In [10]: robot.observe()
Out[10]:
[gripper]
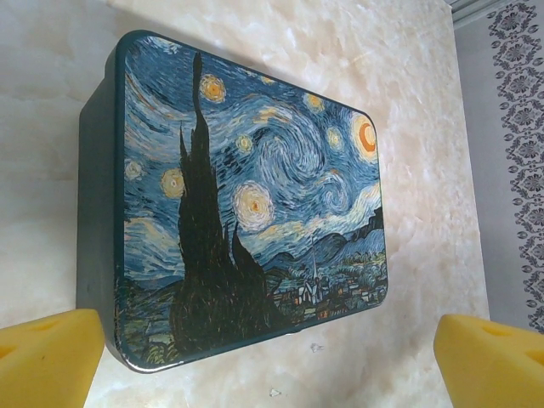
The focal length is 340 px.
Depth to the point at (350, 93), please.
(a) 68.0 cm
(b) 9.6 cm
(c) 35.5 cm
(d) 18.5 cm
c
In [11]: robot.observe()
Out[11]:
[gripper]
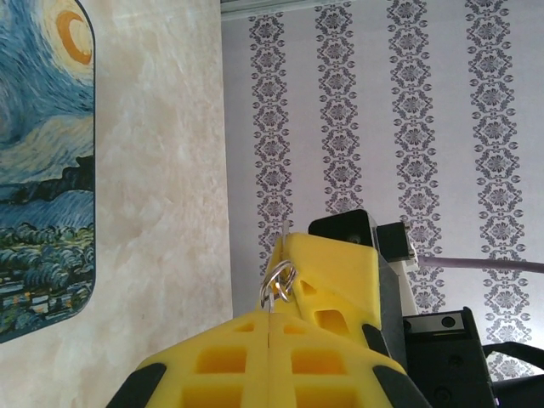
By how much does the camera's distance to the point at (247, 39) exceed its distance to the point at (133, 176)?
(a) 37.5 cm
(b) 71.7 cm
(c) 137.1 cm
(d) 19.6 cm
a
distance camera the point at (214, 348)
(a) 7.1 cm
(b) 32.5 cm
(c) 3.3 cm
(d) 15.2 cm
a
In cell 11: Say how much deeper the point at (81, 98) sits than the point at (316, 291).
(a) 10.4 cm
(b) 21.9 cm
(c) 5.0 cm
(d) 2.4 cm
d
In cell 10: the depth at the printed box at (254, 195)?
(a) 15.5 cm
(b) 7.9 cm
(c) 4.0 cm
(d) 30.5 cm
a
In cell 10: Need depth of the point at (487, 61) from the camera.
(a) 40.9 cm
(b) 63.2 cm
b
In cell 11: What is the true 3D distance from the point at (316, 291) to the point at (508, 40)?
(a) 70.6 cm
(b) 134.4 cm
a
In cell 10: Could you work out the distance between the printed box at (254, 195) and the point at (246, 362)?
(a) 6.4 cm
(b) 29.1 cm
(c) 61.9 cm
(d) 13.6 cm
d
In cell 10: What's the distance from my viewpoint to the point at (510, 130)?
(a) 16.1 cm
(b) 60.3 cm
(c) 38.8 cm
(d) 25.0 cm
b
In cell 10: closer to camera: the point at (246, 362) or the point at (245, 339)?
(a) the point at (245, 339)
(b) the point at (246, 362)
a
